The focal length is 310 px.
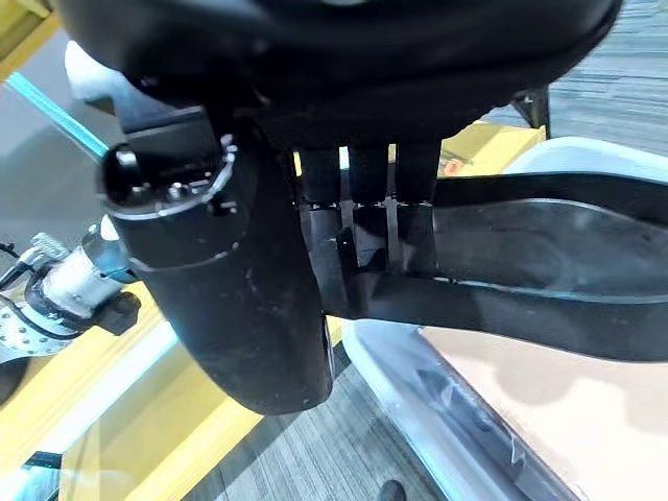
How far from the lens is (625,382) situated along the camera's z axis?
0.333m

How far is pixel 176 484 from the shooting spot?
1.952 feet

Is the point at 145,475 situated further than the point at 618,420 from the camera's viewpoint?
Yes

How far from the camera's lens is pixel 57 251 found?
264mm

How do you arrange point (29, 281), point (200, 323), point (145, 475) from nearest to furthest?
point (200, 323) → point (29, 281) → point (145, 475)

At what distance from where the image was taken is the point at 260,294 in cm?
5.9

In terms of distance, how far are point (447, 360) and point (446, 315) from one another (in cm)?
37.9

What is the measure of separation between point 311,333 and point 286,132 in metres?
0.045

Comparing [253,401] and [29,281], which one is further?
[29,281]

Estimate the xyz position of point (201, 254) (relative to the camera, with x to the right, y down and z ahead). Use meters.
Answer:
(-0.021, -0.001, 0.051)

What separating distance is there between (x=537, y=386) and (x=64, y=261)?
495 millimetres

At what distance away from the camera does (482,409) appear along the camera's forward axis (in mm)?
391

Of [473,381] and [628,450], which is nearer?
[628,450]

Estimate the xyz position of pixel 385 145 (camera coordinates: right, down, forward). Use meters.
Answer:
(0.015, -0.033, 0.091)

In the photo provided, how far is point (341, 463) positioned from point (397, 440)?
0.161 metres

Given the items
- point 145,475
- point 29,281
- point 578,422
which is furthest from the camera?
point 145,475

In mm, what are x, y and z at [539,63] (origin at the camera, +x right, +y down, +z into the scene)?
(31, -30, 48)

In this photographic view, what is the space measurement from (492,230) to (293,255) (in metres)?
0.099

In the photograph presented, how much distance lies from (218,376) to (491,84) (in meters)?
0.078

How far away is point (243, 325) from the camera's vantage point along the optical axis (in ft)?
0.203

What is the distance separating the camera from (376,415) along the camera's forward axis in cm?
83.5

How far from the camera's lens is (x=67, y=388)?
467mm

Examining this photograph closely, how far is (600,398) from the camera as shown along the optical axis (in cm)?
33.8
